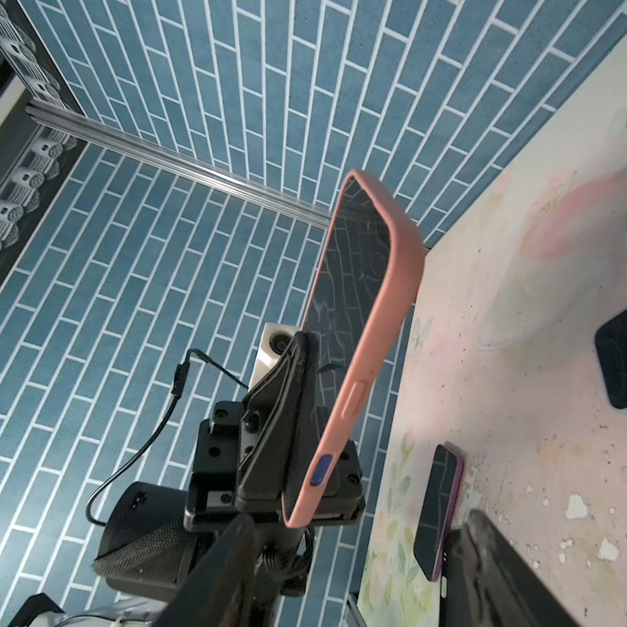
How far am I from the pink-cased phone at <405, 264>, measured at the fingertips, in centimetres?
6.8cm in a straight line.
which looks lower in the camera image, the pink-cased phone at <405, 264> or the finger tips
In the camera image, the finger tips appear lower than the pink-cased phone at <405, 264>.
